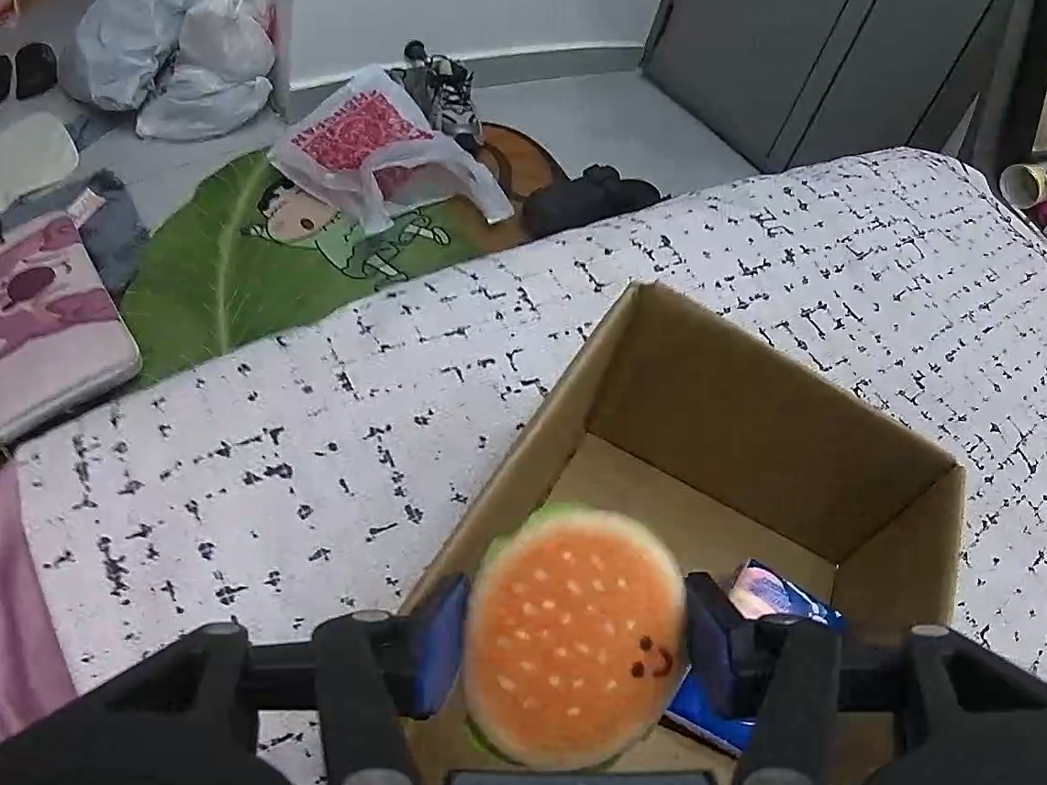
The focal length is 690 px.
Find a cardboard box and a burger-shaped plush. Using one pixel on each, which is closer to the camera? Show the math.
Cardboard box: at (679, 423), depth ≈ 29.3 cm
Burger-shaped plush: at (577, 617), depth ≈ 12.0 cm
Compare the depths: 12.0 < 29.3
Answer: burger-shaped plush
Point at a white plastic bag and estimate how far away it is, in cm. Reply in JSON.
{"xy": [195, 105], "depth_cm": 97.4}
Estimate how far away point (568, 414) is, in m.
0.25
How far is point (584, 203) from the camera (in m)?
1.06
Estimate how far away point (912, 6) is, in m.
0.99
